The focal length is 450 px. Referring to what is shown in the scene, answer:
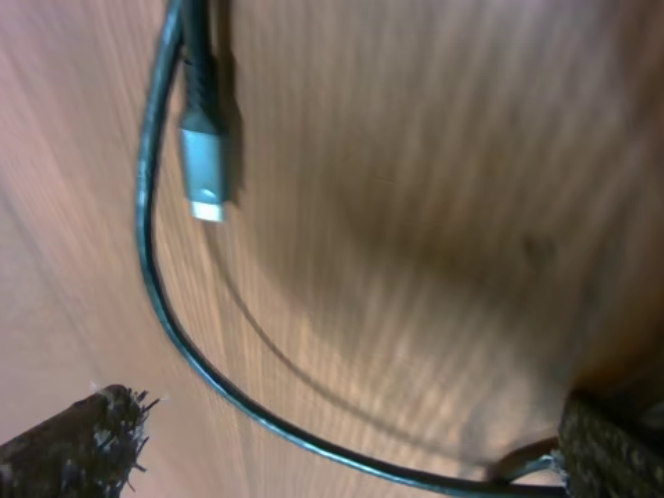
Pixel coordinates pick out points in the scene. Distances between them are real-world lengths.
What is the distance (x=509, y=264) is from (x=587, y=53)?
40 mm

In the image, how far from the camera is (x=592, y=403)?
0.08m

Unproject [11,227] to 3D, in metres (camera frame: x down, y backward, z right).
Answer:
(-0.012, -0.262, -0.181)

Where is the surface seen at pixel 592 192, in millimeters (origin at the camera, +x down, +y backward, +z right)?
(-9, -69, 41)

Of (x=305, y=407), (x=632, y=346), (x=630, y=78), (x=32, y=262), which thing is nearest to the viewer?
(x=630, y=78)

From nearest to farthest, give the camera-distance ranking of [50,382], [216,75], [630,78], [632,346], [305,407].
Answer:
[630,78] → [632,346] → [216,75] → [305,407] → [50,382]

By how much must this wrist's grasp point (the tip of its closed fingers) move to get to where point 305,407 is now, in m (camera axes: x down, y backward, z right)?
(0.028, -0.082, -0.015)

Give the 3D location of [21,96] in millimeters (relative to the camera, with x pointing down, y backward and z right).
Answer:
(-55, -165, -111)

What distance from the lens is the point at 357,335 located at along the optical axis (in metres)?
0.13

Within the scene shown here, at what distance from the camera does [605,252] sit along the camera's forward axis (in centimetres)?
7.3

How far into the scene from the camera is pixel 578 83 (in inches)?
2.42

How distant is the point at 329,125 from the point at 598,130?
4.9cm

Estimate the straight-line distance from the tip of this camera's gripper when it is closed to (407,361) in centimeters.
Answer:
3.2

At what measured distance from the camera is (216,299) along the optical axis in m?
0.17

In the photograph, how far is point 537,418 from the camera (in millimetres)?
105

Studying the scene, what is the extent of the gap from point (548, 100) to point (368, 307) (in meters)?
0.07

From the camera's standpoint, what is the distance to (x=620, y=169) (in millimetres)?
65

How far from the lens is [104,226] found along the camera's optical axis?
0.19m

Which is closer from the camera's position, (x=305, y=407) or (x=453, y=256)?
(x=453, y=256)

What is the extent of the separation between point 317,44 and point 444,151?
0.03 metres

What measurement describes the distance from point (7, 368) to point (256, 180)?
296 mm

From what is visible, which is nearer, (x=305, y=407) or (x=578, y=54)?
(x=578, y=54)

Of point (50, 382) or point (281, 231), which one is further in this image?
point (50, 382)

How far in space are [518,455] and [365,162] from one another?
0.290 ft

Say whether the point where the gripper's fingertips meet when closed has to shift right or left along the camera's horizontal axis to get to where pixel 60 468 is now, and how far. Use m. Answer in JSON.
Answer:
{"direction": "left", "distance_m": 0.047}

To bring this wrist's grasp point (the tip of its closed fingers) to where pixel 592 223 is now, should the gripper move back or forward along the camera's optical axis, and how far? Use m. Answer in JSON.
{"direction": "back", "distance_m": 0.023}

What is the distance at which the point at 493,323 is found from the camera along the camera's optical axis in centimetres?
9.6
